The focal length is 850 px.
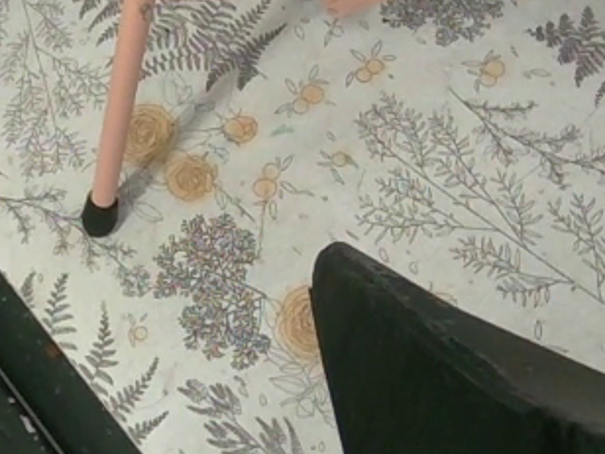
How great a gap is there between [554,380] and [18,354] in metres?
0.412

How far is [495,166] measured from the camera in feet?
1.499

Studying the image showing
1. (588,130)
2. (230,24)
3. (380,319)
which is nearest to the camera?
(380,319)

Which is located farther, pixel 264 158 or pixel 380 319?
pixel 264 158

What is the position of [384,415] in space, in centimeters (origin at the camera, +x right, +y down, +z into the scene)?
(1.0, 2.4, 11.8)

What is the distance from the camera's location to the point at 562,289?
0.433m

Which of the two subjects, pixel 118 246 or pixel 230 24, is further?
pixel 230 24

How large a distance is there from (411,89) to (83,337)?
0.724 feet

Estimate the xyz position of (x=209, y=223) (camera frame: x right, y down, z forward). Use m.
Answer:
(-0.052, -0.002, 0.462)

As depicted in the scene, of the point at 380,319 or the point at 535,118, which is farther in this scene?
the point at 535,118

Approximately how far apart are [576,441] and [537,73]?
42.1 centimetres

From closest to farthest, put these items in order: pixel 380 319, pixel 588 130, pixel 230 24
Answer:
1. pixel 380 319
2. pixel 588 130
3. pixel 230 24

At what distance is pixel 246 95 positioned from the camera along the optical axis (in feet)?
1.596

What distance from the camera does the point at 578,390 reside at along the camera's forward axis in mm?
91

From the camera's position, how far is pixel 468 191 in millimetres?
453

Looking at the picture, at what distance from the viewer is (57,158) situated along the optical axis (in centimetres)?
48.6

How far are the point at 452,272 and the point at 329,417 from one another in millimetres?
92

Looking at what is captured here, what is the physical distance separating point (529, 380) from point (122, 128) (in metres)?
0.334

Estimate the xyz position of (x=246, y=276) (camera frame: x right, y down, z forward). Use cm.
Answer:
(-3.1, 2.5, 45.0)

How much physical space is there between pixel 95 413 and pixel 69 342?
3.9cm

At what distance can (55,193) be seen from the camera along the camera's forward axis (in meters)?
0.479

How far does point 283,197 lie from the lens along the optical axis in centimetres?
46.3

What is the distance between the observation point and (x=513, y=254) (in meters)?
0.441
